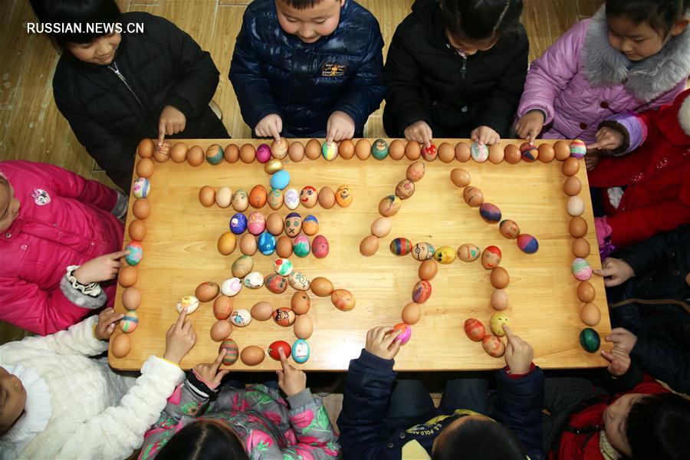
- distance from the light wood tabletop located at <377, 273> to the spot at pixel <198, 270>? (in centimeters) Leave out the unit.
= 45
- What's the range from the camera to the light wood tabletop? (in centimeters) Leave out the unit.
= 148
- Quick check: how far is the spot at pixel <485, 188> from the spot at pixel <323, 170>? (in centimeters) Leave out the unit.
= 43
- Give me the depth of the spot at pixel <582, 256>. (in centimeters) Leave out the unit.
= 149
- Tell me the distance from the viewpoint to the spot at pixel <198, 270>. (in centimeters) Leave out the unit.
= 148
